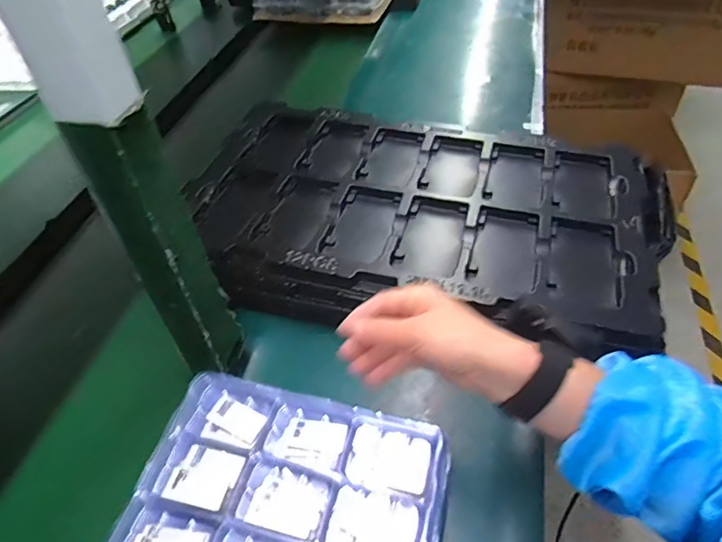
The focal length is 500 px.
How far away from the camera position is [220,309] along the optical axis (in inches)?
18.95

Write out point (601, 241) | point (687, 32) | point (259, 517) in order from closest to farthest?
point (259, 517) → point (601, 241) → point (687, 32)

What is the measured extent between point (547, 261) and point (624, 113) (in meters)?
1.21

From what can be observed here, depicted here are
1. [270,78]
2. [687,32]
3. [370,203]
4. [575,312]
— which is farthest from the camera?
[687,32]

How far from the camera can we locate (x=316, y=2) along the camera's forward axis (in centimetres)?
118.3

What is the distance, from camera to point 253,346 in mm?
552

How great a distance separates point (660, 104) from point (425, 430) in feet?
4.94

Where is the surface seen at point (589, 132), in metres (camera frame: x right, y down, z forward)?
(0.698, -0.422, 1.525)

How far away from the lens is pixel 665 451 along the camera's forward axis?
1.072ft

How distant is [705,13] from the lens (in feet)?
3.83

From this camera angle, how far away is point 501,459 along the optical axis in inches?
18.66

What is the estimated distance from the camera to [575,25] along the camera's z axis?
1350 millimetres

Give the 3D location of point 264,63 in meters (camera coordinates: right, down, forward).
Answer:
(-0.210, -0.454, 1.099)

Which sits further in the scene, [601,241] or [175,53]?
[175,53]

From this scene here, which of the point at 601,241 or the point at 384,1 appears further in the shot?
the point at 384,1

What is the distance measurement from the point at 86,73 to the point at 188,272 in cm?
17.6

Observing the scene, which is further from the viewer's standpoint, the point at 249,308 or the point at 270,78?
the point at 270,78

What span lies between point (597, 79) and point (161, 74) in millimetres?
1244

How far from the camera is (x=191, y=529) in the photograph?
338 mm

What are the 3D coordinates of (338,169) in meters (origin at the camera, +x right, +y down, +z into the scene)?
(-0.031, -0.138, 0.685)

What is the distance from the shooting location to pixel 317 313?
1.873 ft

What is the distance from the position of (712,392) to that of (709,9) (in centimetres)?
119.1
